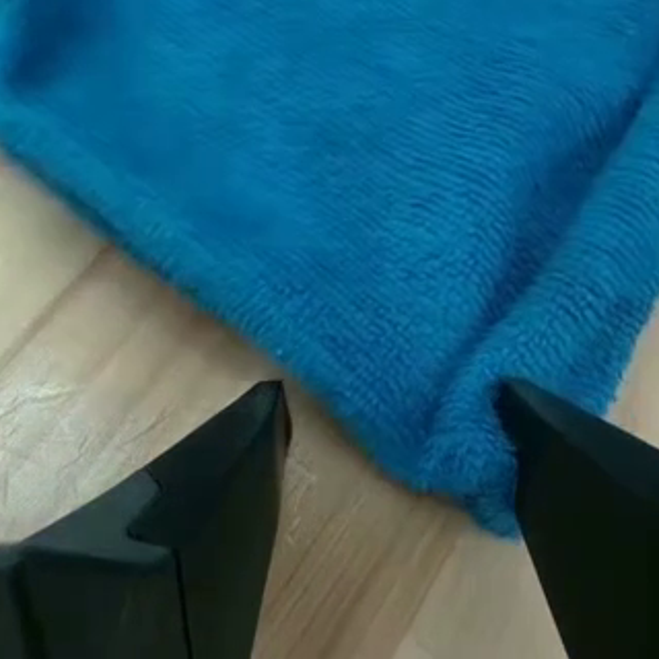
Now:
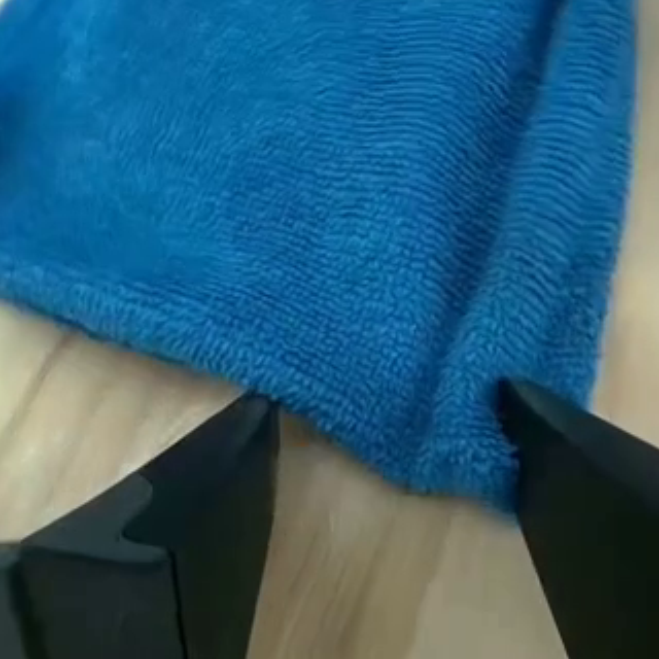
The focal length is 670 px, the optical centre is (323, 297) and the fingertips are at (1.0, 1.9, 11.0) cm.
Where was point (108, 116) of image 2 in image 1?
[202, 27]
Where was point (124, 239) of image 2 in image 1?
[190, 161]
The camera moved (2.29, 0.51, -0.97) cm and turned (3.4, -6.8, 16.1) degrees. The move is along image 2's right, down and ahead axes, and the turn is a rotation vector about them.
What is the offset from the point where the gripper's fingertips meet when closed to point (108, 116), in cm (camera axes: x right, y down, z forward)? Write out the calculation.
Same point in image 1: (202, 27)
Lens distortion: small
Corrected for the turn = (202, 27) rotated by (-3.4, 6.8, -16.1) degrees = (222, 108)
Parallax in x = 222 - 108 = 114 px
Pixels from centre = 222 - 323 = -101 px
Depth = (focal length * move right - pixels from centre * move ahead) / parallax = (670 * 2.29 - (-101) * (-0.97)) / 114 = (1534.3 - 97.97) / 114 = 1436.33 / 114 = 12.6 cm
Right of the camera = (x - centre x) * depth / focal length = (108 - 323) * 12.6 / 670 = -4.0 cm
Down from the camera = (y - centre y) * depth / focal length = (116 - 297) * 12.6 / 670 = -3.4 cm
Offset = (right, down, depth) - fingertips = (-4.0, -3.4, 12.6) - (1.0, 1.9, 11.0) = (-5.0, -5.3, 1.6) cm
Between the fingers? no
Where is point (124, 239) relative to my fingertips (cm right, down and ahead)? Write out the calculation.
Same point in image 1: (190, 161)
Lens distortion: small
Corrected for the turn = (190, 161) rotated by (-3.4, 6.8, -16.1) degrees = (245, 234)
Parallax in x = 245 - 124 = 121 px
Pixels from centre = 245 - 323 = -78 px
Depth = (focal length * move right - pixels from centre * move ahead) / parallax = (670 * 2.29 - (-78) * (-0.97)) / 121 = (1534.3 - 75.66) / 121 = 1458.64 / 121 = 12.1 cm
Right of the camera = (x - centre x) * depth / focal length = (124 - 323) * 12.1 / 670 = -3.6 cm
Down from the camera = (y - centre y) * depth / focal length = (239 - 297) * 12.1 / 670 = -1.0 cm
Offset = (right, down, depth) - fingertips = (-3.6, -1.0, 12.1) - (1.0, 1.9, 11.0) = (-4.6, -2.9, 1.1) cm
Between the fingers? no
